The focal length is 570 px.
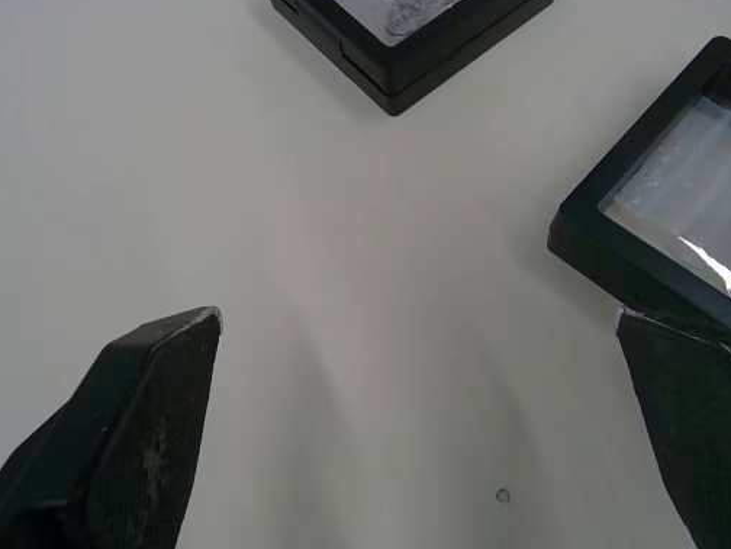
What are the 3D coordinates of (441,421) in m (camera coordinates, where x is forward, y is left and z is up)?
(0.134, -0.018, -0.034)

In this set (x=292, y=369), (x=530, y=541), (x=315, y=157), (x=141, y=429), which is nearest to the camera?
(x=141, y=429)

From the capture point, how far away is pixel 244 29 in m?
0.194

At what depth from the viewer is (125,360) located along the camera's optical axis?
0.235 ft

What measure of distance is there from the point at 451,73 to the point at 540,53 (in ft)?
0.092

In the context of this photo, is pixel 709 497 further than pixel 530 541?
No

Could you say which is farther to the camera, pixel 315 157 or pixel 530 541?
pixel 315 157

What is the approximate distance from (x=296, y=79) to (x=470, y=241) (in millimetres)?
80

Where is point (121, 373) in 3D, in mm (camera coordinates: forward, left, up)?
(69, 29, -12)

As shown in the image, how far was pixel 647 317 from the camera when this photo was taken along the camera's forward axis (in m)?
0.089

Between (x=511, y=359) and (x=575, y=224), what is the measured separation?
0.115ft

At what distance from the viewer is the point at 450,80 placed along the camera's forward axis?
17.5 centimetres

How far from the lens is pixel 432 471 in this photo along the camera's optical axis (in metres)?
0.130

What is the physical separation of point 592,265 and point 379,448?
0.218ft

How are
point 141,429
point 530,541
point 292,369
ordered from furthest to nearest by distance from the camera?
point 292,369 → point 530,541 → point 141,429

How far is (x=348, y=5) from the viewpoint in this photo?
0.597 ft

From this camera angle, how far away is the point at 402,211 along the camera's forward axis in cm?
15.8

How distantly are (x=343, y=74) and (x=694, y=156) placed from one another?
10.4 centimetres

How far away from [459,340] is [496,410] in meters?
0.019

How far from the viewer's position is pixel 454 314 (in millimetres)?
143

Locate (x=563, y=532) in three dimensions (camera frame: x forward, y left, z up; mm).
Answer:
(119, -42, -54)

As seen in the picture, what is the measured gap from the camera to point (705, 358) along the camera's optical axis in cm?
7.4
